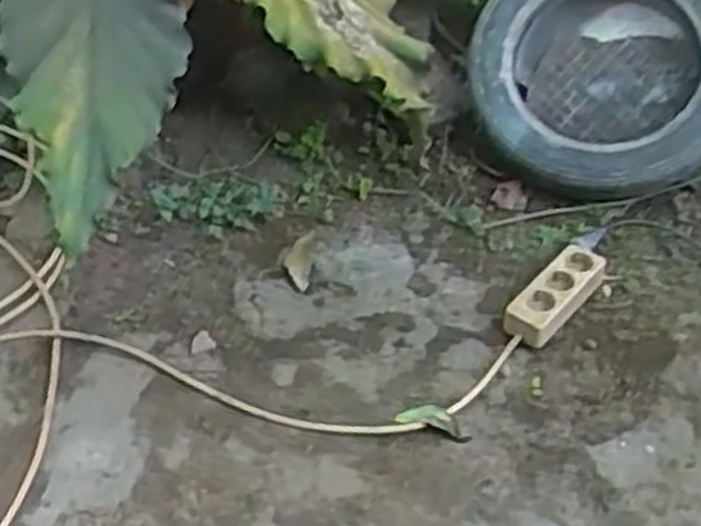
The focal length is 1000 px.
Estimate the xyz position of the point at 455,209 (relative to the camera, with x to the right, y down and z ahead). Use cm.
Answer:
(14.1, -7.1, 134.9)

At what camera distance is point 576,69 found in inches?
56.13

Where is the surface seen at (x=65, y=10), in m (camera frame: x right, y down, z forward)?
(-0.332, -0.294, 1.166)

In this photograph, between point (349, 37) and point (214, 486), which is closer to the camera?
point (214, 486)

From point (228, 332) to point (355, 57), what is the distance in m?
0.38

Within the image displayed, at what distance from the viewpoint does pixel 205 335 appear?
4.153 feet

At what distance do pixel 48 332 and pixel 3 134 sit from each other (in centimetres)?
37.3

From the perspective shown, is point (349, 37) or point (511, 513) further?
point (349, 37)

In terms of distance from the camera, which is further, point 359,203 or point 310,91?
point 310,91

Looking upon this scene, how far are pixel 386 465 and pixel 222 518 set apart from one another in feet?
0.64

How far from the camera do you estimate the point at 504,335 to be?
1.22 m

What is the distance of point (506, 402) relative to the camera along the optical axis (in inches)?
46.63

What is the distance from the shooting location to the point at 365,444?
115.7cm

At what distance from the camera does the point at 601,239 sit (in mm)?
1295

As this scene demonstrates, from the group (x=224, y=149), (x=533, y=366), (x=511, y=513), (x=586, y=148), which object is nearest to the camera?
(x=511, y=513)

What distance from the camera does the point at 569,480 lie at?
1119 millimetres

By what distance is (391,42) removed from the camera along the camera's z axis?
51.64 inches

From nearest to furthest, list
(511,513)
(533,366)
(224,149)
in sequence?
(511,513)
(533,366)
(224,149)

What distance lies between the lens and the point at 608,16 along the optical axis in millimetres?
1417

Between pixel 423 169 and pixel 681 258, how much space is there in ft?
1.17

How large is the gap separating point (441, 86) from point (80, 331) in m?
0.59

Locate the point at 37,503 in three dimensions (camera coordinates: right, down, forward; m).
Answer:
(-0.361, 0.277, 1.134)

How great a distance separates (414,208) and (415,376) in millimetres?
269
